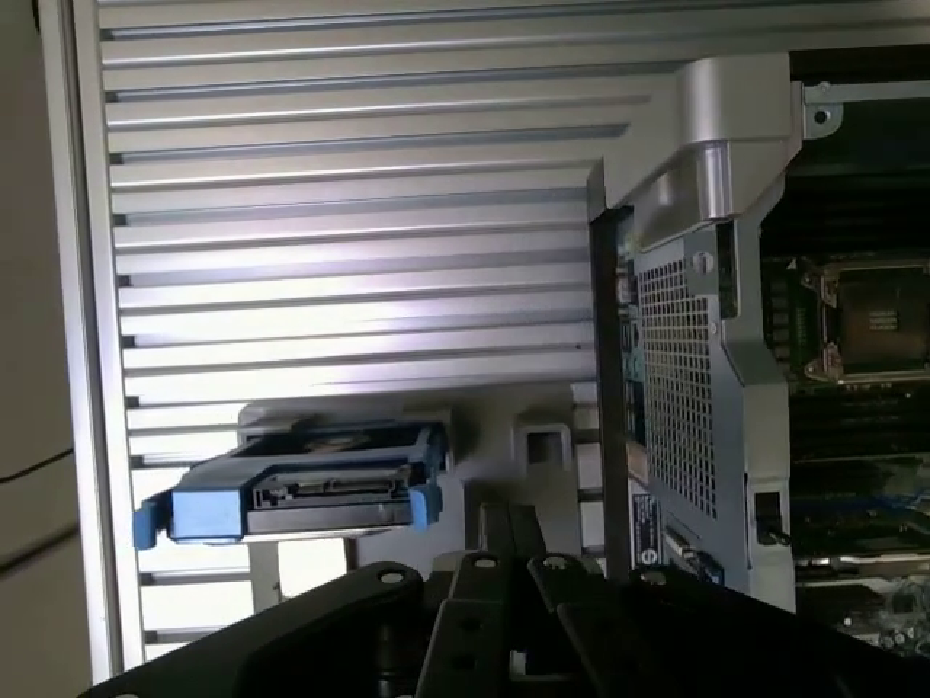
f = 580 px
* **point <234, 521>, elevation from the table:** 16 cm.
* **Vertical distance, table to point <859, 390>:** 2 cm.
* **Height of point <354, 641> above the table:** 28 cm.
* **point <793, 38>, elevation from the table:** 0 cm.
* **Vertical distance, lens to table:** 37 cm.
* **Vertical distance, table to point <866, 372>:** 2 cm.
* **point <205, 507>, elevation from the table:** 16 cm.
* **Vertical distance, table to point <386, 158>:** 0 cm.
